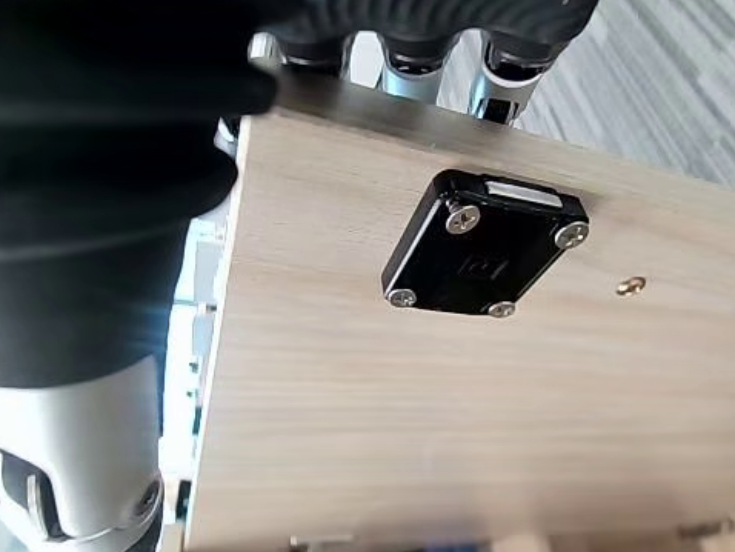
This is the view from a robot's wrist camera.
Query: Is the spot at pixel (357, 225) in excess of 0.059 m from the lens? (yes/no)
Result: Yes
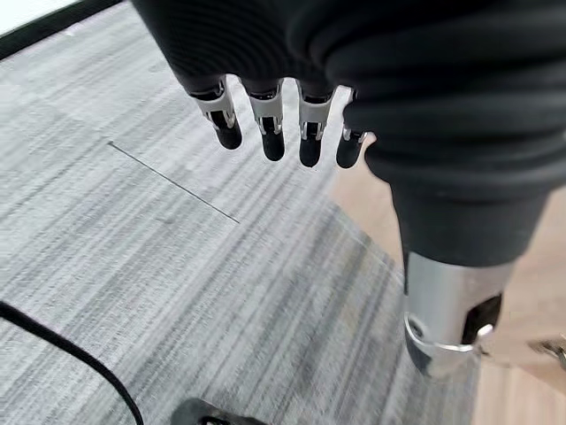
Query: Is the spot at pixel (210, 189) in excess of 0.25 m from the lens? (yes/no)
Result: Yes
